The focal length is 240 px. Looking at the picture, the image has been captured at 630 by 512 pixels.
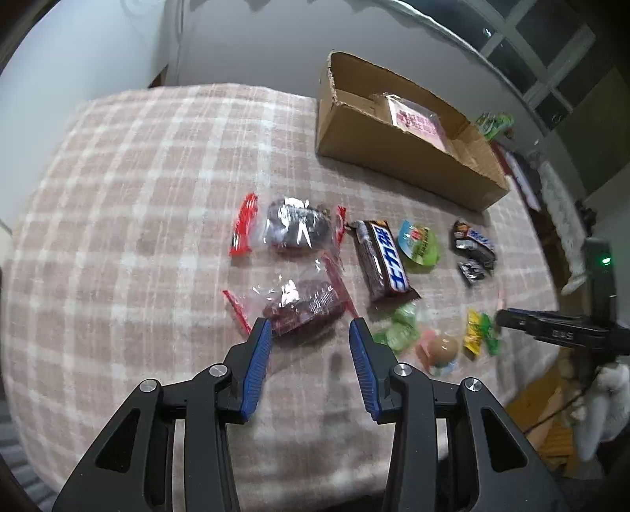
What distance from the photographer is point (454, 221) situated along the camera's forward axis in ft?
0.831

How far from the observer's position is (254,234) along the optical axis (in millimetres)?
153

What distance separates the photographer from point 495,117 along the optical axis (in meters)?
0.604

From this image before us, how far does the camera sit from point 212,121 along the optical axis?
201mm

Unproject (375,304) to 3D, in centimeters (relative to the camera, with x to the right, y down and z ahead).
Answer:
(4.6, 3.0, 16.7)

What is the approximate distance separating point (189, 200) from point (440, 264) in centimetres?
23.3

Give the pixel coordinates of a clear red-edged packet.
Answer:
[303,307]

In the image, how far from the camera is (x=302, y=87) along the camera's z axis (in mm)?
598

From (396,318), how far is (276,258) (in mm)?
101

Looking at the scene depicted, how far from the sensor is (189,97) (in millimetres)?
205

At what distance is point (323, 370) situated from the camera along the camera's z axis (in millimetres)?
148

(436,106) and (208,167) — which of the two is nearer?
(208,167)

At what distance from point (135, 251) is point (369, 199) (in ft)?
0.667

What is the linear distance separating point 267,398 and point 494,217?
1.284 ft

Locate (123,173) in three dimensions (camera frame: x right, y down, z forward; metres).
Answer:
(-0.165, -0.078, 0.155)

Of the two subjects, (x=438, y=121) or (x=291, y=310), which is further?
(x=438, y=121)

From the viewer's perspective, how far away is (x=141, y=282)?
133 mm
